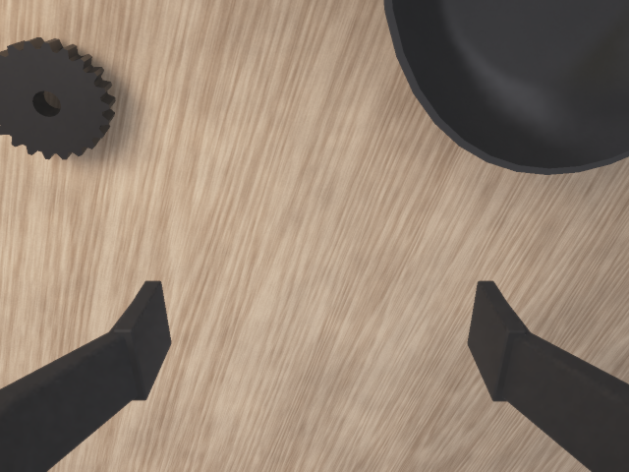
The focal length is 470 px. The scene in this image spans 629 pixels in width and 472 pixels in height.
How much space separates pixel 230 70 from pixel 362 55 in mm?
59

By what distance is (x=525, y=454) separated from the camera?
0.381 meters

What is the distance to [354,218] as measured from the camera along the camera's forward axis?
249 mm

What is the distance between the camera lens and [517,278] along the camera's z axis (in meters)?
0.290

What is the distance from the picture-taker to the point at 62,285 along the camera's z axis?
0.772ft

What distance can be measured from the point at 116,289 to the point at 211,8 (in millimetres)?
143

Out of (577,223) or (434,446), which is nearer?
(577,223)

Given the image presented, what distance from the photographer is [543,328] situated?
31.6cm

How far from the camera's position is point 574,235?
0.927ft

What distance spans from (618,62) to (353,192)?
13.7 centimetres

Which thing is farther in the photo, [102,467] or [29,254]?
[102,467]

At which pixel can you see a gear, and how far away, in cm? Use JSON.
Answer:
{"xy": [65, 82], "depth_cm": 18.0}

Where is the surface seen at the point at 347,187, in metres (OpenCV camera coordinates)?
(0.017, -0.025, 0.239)

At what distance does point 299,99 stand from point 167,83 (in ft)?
0.188

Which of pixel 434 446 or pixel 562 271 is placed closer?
pixel 562 271

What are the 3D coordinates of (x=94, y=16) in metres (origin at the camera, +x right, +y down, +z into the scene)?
(-0.086, -0.086, 0.184)

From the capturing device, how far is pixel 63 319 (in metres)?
0.244

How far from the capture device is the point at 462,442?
357 millimetres
